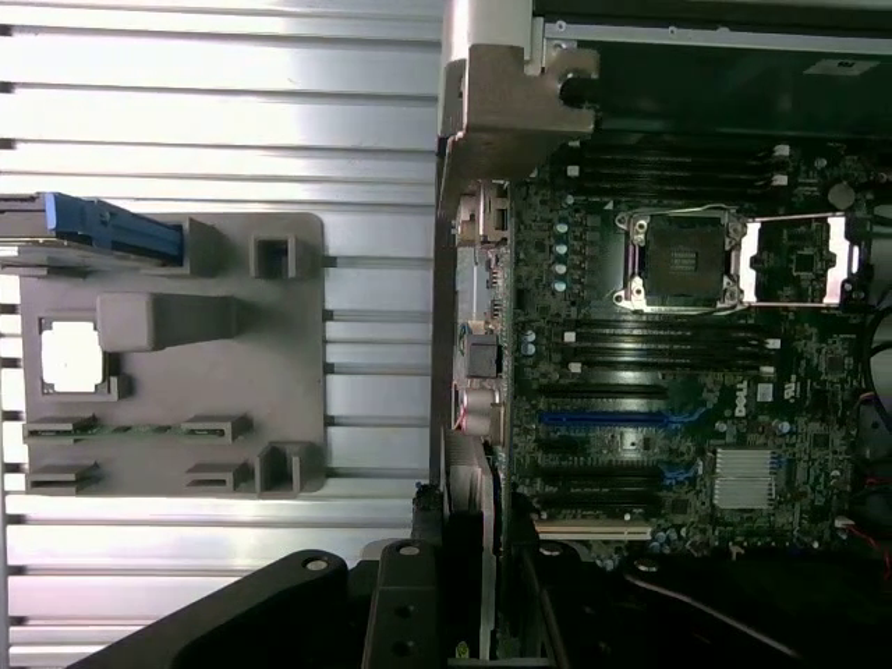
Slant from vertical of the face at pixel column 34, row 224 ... 87°
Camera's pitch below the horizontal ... 87°
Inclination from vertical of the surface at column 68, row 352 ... 89°
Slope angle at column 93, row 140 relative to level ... 0°
